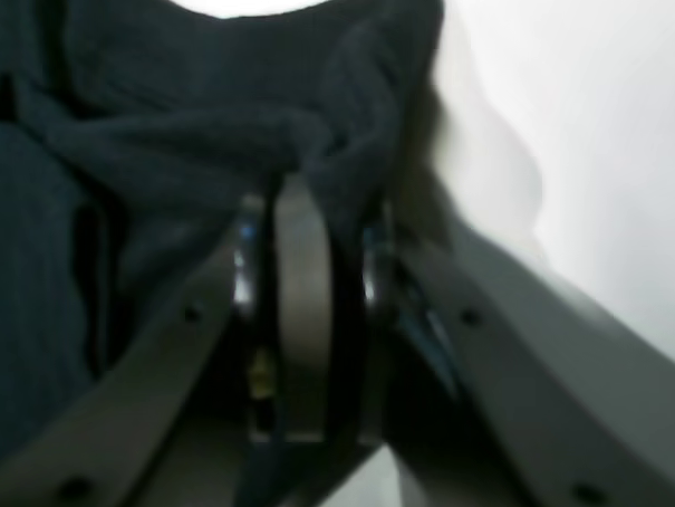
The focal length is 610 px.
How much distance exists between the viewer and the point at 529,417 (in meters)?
0.066

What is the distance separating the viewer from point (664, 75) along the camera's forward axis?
0.103m

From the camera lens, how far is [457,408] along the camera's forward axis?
0.072m

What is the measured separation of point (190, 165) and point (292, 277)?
6.6 cm

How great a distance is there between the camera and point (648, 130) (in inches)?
4.12

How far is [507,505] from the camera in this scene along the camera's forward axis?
61 mm

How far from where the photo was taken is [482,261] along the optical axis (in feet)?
0.400

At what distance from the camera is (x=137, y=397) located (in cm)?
6.9

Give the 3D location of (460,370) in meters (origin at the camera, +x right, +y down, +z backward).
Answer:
(0.015, 0.014, -0.073)

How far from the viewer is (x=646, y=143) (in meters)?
0.105

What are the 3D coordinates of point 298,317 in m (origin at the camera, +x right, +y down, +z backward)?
(-0.006, 0.010, -0.094)

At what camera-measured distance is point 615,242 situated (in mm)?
108

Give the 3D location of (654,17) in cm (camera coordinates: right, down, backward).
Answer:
(5.3, -3.9, -10.4)
